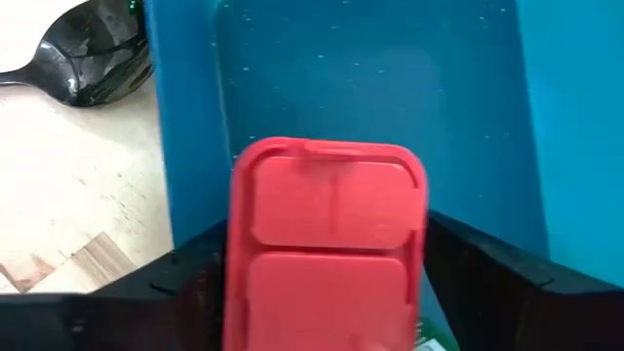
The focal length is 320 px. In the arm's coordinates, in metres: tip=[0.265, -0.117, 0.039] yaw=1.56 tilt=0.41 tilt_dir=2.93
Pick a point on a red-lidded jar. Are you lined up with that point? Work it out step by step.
Red-lidded jar: at (327, 244)
Going straight down, the gripper lands at: (341, 228)
Offset right in the image ≈ -0.010 m
Offset up in the image ≈ 0.001 m
Image right, in the arm's axes = (cos(yaw), sin(yaw)) = (cos(1.56), sin(1.56)) = (0.011, 1.000)
Image up, in the arm's axes = (-sin(yaw), cos(yaw)) = (-1.000, 0.011)
Move = offset right · image right + offset up · image up = -0.010 · (0.011, 1.000) + 0.001 · (-1.000, 0.011) = (-0.001, -0.010) m
New position = tip + move = (0.265, -0.117) + (-0.001, -0.010) = (0.264, -0.127) m
Distance to move = √((-0.001)² + (-0.010)²) = 0.010 m
Lined up (within 0.02 m)? 0.010 < 0.02, so yes
